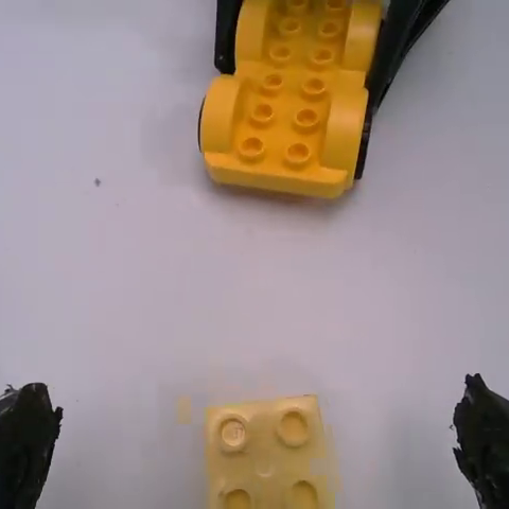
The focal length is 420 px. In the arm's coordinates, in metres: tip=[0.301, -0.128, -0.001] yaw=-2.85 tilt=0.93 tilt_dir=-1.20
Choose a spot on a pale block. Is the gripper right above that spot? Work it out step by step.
Pale block: pixel (262, 455)
Spot straight below the gripper: (261, 418)
Gap right in the image ≈ 0.000 m
Gap up in the image ≈ -0.009 m
Image right, in the arm's axes = (cos(yaw), sin(yaw)) = (cos(-2.85), sin(-2.85)) = (-0.958, -0.287)
Image up, in the arm's axes = (-sin(yaw), cos(yaw)) = (0.287, -0.958)
Move = gap right × image right + gap up × image up = 0.000 × (-0.958, -0.287) + (-0.009) × (0.287, -0.958) = (-0.003, 0.009) m
Target = tip + move = (0.301, -0.128) + (-0.003, 0.009) = (0.298, -0.119) m
Length of the move = √((-0.003)² + 0.009²) = 0.009 m
Lined up (within 0.02 m)? 0.009 < 0.02, so yes
